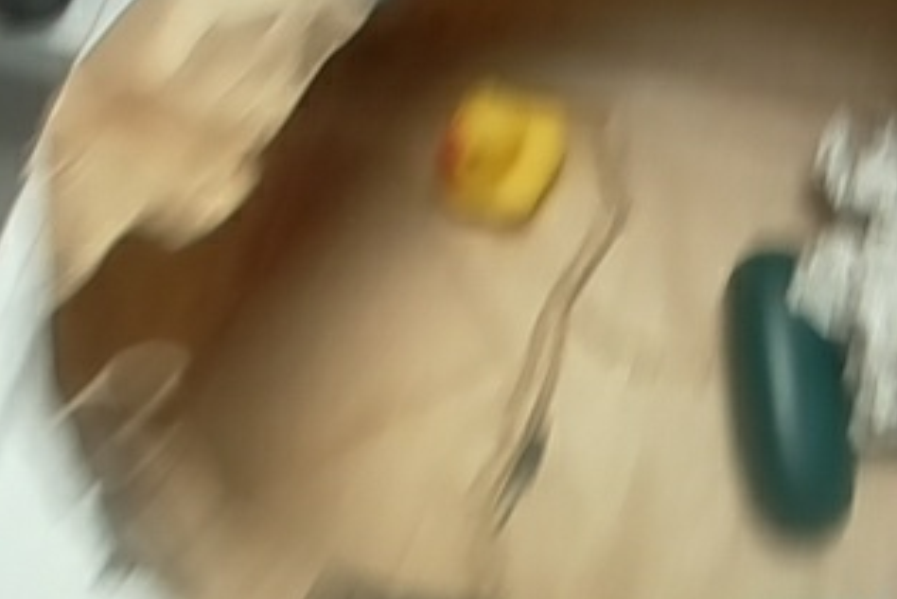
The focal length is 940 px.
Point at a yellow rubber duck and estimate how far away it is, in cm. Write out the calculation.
Pixel: (506, 132)
Endpoints: (482, 219), (521, 92)
Apparent span = √((521 − 482)² + (219 − 92)²) = 133 px
Real span ≈ 3.5 cm
Distance from the camera = focal length × real span / apparent span = 940 × 3.5 / 133 = 24.7 cm
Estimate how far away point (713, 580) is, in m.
0.224
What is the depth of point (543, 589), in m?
0.229
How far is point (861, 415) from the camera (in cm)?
21.4
